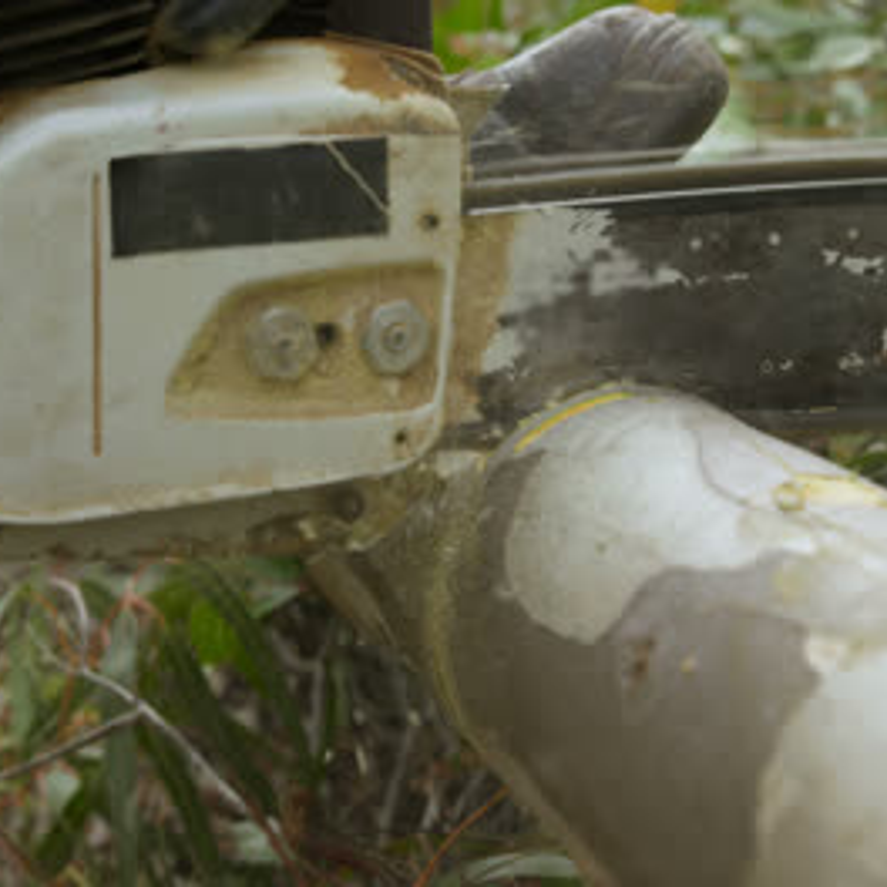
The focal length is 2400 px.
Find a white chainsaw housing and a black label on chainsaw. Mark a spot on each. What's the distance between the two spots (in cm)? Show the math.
White chainsaw housing: pixel (146, 297), depth: about 66.3 cm
Black label on chainsaw: pixel (250, 196), depth: about 66.8 cm
Gap across the image: about 4.0 cm
Depth gap = 66.8 - 66.3 = 0.5 cm
Distance = sqrt(gap across the image^2 + depth gap^2) = sqrt(4.0^2 + 0.5^2) = 4.0 cm
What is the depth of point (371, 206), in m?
0.680
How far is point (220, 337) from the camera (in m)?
0.676
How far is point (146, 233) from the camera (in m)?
0.659
